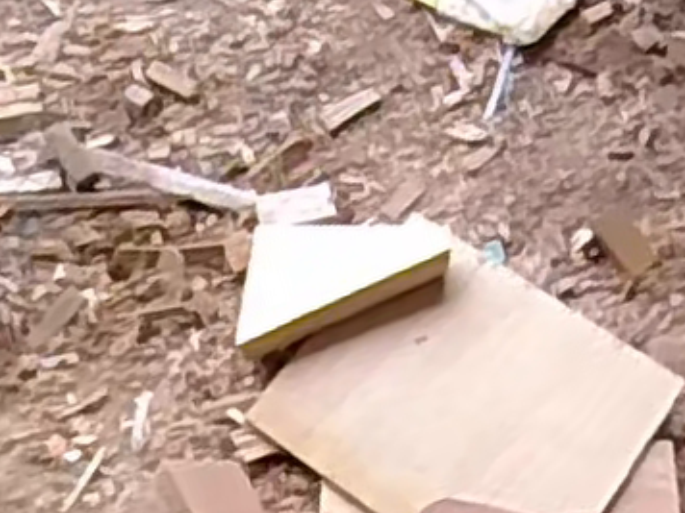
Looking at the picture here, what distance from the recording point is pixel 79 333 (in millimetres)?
671

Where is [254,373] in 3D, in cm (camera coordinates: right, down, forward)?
(-4.5, 6.0, 65.1)

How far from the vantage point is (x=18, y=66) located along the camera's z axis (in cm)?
75.4

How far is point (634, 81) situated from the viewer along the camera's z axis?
74.3 cm

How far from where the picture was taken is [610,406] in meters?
0.617

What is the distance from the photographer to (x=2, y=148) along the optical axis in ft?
2.379

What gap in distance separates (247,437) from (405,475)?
82mm

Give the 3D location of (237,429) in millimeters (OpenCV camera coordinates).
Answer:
(-52, 85, 632)

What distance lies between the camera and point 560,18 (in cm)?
76.2

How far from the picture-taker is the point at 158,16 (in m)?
0.773

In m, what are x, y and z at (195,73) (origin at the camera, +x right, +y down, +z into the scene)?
(-0.088, -0.110, 0.749)

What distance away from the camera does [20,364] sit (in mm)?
662

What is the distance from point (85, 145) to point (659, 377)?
1.124 ft

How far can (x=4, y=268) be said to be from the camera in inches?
26.77
